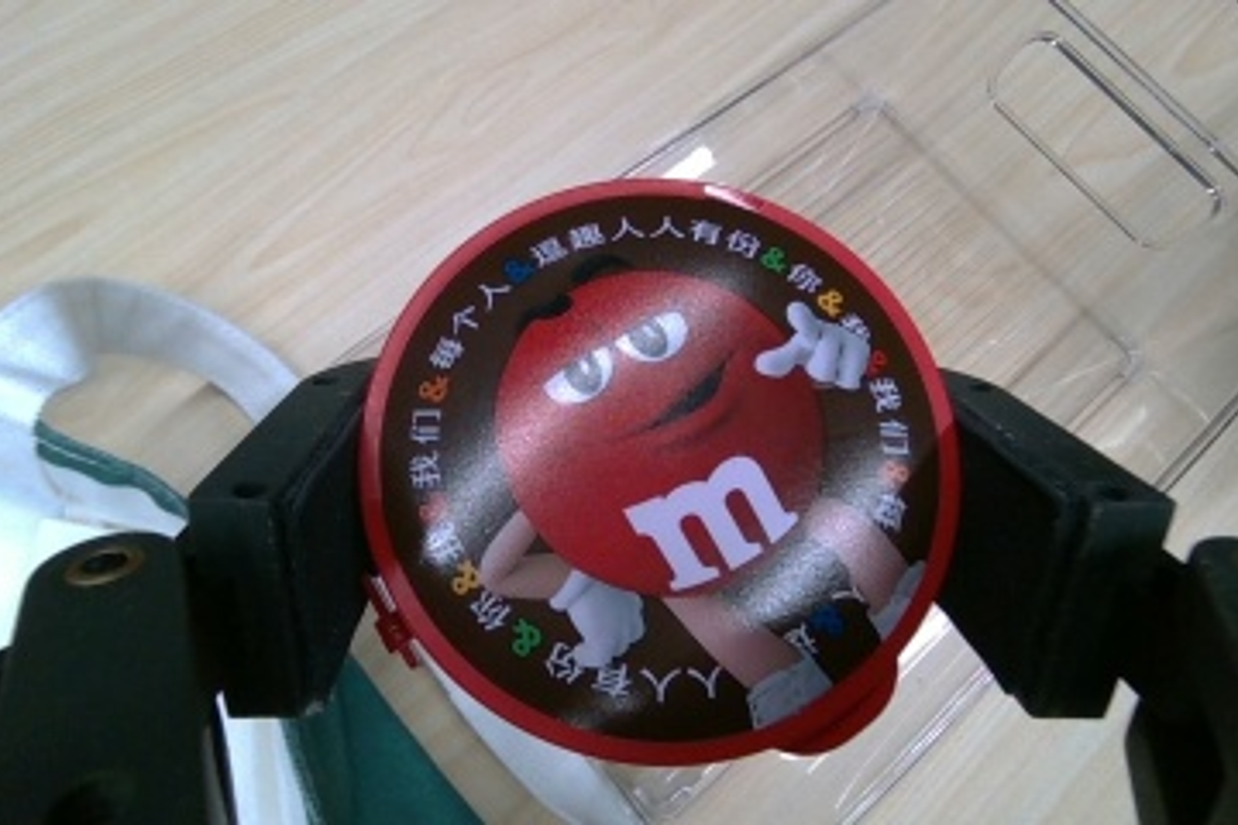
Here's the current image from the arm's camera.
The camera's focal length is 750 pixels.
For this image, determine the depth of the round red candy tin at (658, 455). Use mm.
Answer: 68 millimetres
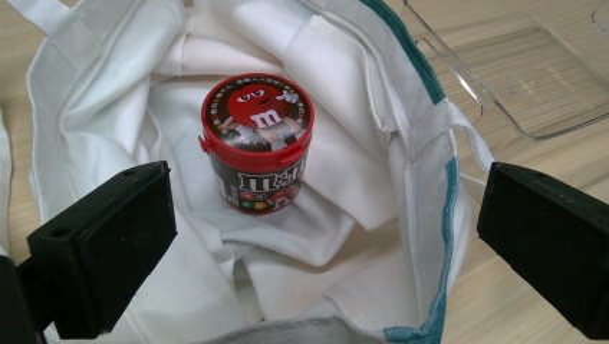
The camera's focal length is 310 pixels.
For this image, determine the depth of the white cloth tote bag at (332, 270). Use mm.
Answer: 211 millimetres
